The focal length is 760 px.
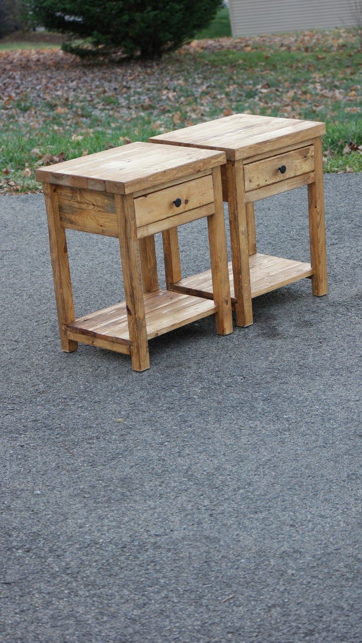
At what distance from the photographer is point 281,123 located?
4383 mm

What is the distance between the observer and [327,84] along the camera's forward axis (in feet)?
43.1

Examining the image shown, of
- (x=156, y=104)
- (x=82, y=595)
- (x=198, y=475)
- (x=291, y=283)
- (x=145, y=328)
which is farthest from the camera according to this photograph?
(x=156, y=104)

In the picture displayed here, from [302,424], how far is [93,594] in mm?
1249

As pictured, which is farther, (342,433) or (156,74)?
(156,74)

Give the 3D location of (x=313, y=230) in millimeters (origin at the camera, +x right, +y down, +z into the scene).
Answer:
(782, -534, 4473)

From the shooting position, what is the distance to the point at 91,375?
3887 mm

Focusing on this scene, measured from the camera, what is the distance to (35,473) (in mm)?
3049

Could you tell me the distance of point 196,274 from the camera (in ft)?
16.2

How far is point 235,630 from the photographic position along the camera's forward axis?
2168 mm

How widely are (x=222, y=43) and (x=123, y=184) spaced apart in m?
15.5

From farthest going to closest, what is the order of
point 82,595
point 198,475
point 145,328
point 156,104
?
1. point 156,104
2. point 145,328
3. point 198,475
4. point 82,595

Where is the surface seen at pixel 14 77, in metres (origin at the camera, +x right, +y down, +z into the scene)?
(-3.31, -4.86, 15.12)

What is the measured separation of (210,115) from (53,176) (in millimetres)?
7856

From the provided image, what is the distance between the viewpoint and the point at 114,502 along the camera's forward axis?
2.80 metres

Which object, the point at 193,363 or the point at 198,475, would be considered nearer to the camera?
the point at 198,475

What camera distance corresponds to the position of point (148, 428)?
3.30 m

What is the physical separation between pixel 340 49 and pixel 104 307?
13.3 m

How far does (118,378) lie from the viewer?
150 inches

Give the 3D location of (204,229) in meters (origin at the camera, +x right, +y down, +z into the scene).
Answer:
(0.20, -0.75, 6.21)

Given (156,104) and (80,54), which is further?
(80,54)

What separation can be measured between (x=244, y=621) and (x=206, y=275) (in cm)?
276

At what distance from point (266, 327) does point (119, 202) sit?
1.21m
